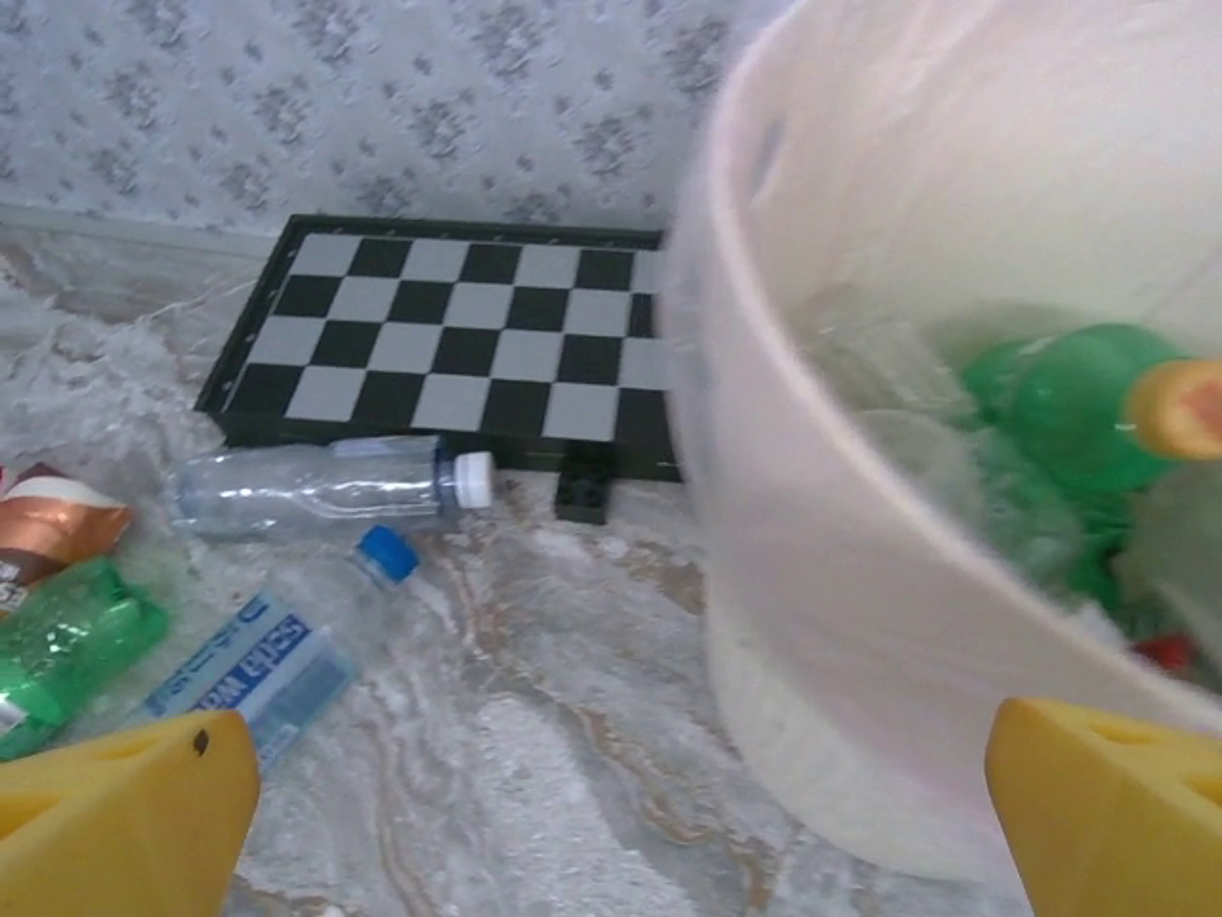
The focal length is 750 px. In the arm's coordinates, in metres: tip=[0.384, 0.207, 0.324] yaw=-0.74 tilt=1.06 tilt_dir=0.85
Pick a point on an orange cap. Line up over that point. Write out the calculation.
Orange cap: at (1182, 409)
Going straight down, the gripper lands at: (651, 916)
Offset right in the picture ≈ 0.155 m
Offset up in the picture ≈ 0.104 m
Picture right, in the arm's axes = (cos(yaw), sin(yaw)) = (cos(-0.74), sin(-0.74)) = (0.738, -0.674)
Picture up, in the arm's axes = (-sin(yaw), cos(yaw)) = (0.674, 0.738)
Move = offset right × picture right + offset up × picture up = 0.155 × (0.738, -0.674) + 0.104 × (0.674, 0.738) = (0.184, -0.028) m
Target = tip + move = (0.384, 0.207) + (0.184, -0.028) = (0.568, 0.179) m
Length of the move = √(0.184² + (-0.028)²) = 0.186 m
Lined up before moving (within 0.02 m)? 0.186 ≥ 0.02, so no
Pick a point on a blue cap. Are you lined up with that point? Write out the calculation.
Blue cap: at (388, 554)
Going straight down, the gripper lands at: (651, 916)
Offset right in the picture ≈ -0.133 m
Offset up in the picture ≈ 0.165 m
Picture right, in the arm's axes = (cos(yaw), sin(yaw)) = (cos(-0.74), sin(-0.74)) = (0.738, -0.674)
Picture up, in the arm's axes = (-sin(yaw), cos(yaw)) = (0.674, 0.738)
Move = offset right × picture right + offset up × picture up = -0.133 × (0.738, -0.674) + 0.165 × (0.674, 0.738) = (0.013, 0.211) m
Target = tip + move = (0.384, 0.207) + (0.013, 0.211) = (0.397, 0.418) m
Length of the move = √(0.013² + 0.211²) = 0.211 m
Lined up (within 0.02 m)? 0.211 ≥ 0.02, so no
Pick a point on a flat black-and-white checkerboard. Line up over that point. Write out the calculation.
Flat black-and-white checkerboard: at (457, 346)
Going straight down, the gripper lands at: (651, 916)
Offset right in the picture ≈ -0.110 m
Offset up in the picture ≈ 0.309 m
Picture right, in the arm's axes = (cos(yaw), sin(yaw)) = (cos(-0.74), sin(-0.74)) = (0.738, -0.674)
Picture up, in the arm's axes = (-sin(yaw), cos(yaw)) = (0.674, 0.738)
Move = offset right × picture right + offset up × picture up = -0.110 × (0.738, -0.674) + 0.309 × (0.674, 0.738) = (0.127, 0.302) m
Target = tip + move = (0.384, 0.207) + (0.127, 0.302) = (0.511, 0.509) m
Length of the move = √(0.127² + 0.302²) = 0.328 m
Lined up before moving (within 0.02 m)? 0.328 ≥ 0.02, so no
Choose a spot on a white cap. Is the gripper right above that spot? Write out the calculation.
White cap: at (474, 480)
Going straight down, the gripper lands at: (651, 916)
Offset right in the picture ≈ -0.089 m
Offset up in the picture ≈ 0.207 m
Picture right, in the arm's axes = (cos(yaw), sin(yaw)) = (cos(-0.74), sin(-0.74)) = (0.738, -0.674)
Picture up, in the arm's axes = (-sin(yaw), cos(yaw)) = (0.674, 0.738)
Move = offset right × picture right + offset up × picture up = -0.089 × (0.738, -0.674) + 0.207 × (0.674, 0.738) = (0.074, 0.213) m
Target = tip + move = (0.384, 0.207) + (0.074, 0.213) = (0.458, 0.420) m
Length of the move = √(0.074² + 0.213²) = 0.225 m
Lined up (within 0.02 m)? 0.225 ≥ 0.02, so no
